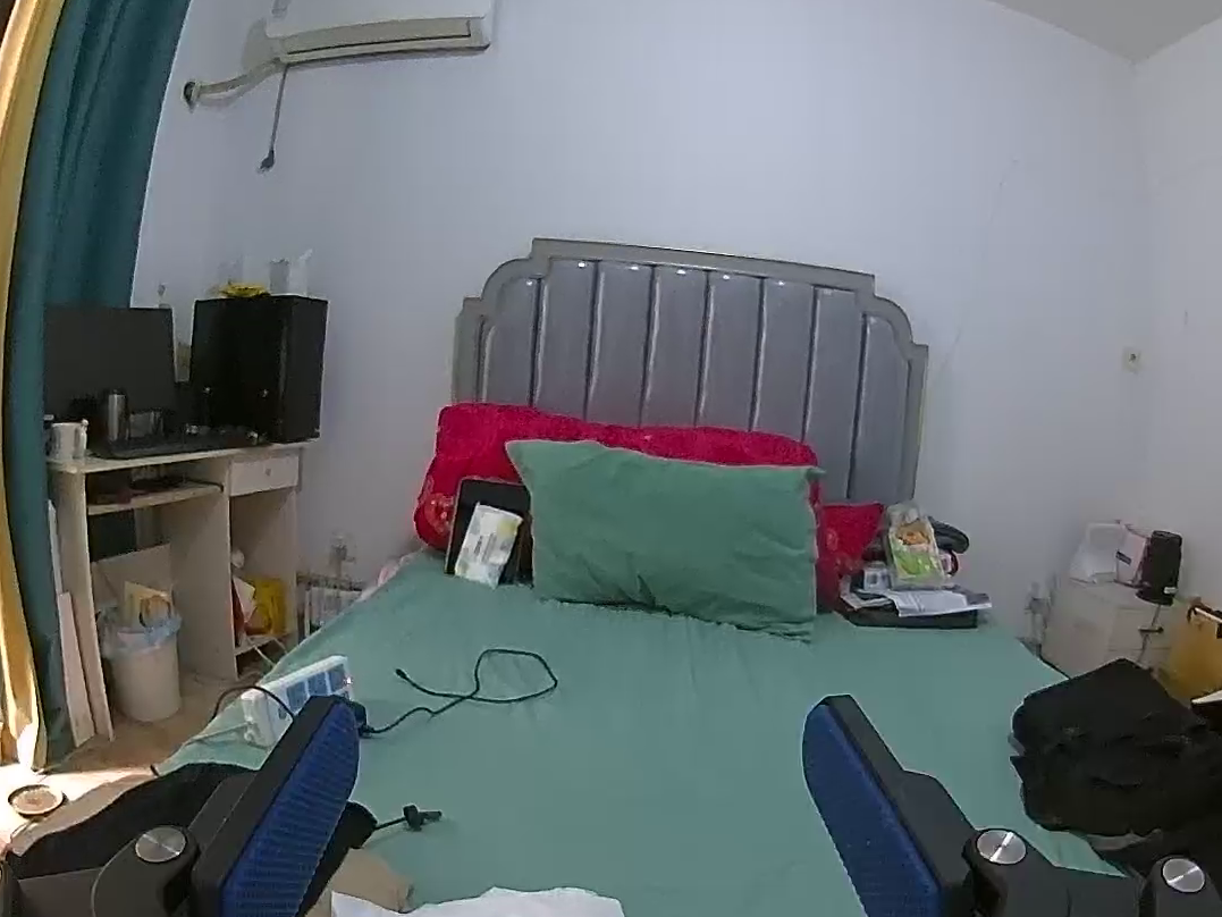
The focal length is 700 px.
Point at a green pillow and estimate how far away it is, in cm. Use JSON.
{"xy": [717, 543], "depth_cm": 145.4}
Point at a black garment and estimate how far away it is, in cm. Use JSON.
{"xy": [1114, 763], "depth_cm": 67.2}
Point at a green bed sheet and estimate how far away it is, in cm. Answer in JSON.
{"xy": [648, 783], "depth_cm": 82.9}
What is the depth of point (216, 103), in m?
1.949
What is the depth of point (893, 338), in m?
1.978
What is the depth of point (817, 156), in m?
1.965
